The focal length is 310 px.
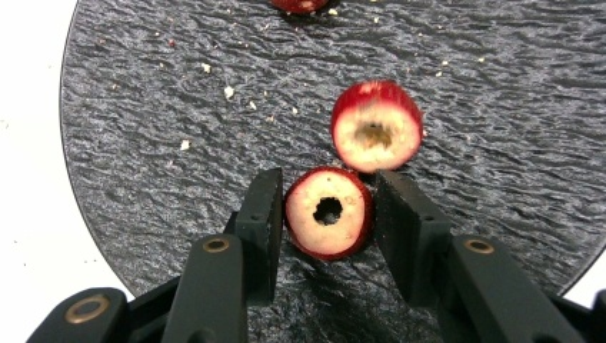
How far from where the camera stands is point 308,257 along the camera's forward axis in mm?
116

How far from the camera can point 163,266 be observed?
0.122 meters

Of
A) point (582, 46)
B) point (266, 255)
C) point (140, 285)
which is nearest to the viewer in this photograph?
point (266, 255)

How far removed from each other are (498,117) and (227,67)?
0.103 meters

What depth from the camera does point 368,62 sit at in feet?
0.386

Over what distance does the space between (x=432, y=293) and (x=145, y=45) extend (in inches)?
5.54

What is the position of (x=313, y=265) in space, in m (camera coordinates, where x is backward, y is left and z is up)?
(-0.115, -0.004, -0.035)

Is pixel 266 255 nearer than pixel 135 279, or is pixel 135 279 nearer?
pixel 266 255

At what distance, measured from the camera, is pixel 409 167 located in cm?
11.2

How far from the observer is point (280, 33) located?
125mm

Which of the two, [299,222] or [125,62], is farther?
[125,62]

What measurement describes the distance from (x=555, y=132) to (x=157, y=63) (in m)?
0.150

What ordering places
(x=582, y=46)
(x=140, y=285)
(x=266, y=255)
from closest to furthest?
(x=266, y=255), (x=582, y=46), (x=140, y=285)

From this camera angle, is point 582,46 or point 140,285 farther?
point 140,285

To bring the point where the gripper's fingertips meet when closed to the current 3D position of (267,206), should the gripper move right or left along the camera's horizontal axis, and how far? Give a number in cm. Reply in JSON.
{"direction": "left", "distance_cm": 1.7}

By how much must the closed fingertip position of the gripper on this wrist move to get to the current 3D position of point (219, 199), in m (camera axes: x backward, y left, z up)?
(-0.013, 0.042, -0.005)

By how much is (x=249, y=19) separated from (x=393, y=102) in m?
0.074

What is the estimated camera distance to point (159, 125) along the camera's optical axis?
0.429ft

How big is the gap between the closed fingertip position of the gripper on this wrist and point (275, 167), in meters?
0.021

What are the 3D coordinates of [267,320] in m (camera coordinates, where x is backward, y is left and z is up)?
(-0.112, 0.012, -0.054)

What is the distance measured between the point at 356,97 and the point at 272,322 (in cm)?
8.4

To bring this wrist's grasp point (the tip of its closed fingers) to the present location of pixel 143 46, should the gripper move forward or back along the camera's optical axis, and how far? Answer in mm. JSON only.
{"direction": "forward", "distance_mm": 19}

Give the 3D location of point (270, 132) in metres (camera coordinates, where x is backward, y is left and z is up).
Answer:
(-0.125, 0.013, 0.016)

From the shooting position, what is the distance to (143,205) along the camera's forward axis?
127 millimetres

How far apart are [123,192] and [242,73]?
0.069 meters

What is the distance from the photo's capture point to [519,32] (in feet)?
0.336

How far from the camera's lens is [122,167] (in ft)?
0.421
